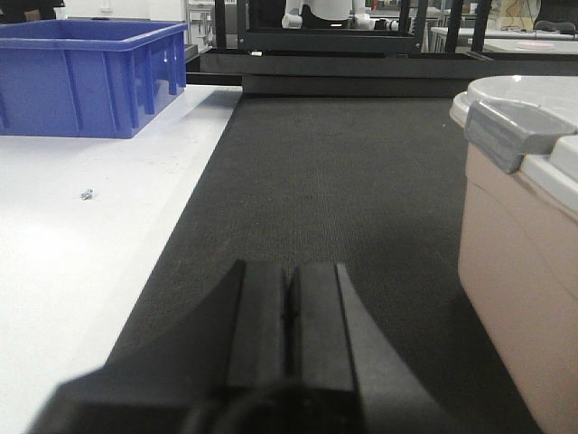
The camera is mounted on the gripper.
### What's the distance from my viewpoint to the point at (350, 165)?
61.3 centimetres

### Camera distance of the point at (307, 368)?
7.3 centimetres

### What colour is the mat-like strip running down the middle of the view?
Black

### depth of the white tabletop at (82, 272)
39.7 centimetres

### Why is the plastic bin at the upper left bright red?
The bin at the upper left is actually blue, not red.

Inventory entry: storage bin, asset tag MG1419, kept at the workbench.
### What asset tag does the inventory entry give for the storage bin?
MG1419

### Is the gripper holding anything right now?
No, nothing

